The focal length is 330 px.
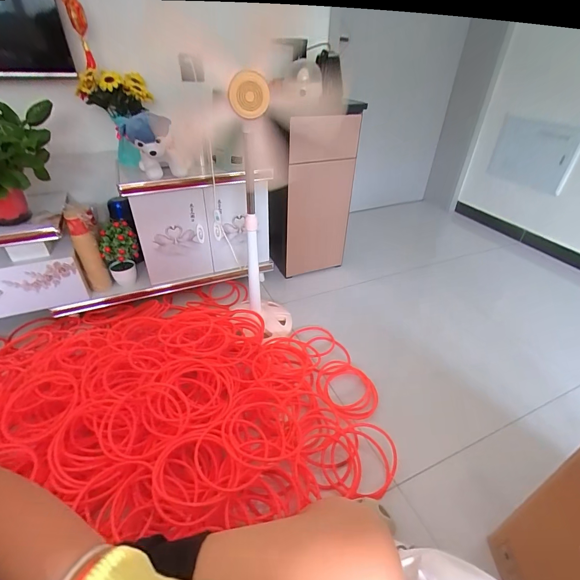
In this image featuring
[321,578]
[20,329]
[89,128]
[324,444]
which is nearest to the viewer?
[321,578]

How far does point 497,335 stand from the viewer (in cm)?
177.0

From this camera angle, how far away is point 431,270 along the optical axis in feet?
5.741

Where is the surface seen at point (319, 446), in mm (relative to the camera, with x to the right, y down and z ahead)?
(75, 403, 843)

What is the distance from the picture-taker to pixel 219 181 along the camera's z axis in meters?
1.205

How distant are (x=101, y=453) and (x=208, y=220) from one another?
776 millimetres

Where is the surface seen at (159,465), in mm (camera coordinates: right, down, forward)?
(-276, 372, 695)

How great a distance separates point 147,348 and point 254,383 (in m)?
0.328

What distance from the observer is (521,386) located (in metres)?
1.652

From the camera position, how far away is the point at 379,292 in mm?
1574

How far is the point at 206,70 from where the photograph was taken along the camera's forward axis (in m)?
0.964

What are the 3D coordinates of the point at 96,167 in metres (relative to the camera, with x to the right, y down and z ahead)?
(-0.702, -0.443, 1.189)

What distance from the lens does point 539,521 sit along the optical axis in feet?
1.911

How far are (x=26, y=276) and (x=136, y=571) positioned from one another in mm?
1187

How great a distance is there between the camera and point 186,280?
51.41 inches

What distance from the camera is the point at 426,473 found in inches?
33.72

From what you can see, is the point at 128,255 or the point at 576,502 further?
the point at 128,255

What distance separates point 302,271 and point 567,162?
177.2cm

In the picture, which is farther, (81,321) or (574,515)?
(81,321)

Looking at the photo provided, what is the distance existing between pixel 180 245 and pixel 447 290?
140.0 cm

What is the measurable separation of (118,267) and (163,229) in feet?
0.809

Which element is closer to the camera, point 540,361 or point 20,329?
point 20,329

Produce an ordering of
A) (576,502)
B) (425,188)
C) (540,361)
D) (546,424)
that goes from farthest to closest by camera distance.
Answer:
(425,188)
(540,361)
(546,424)
(576,502)
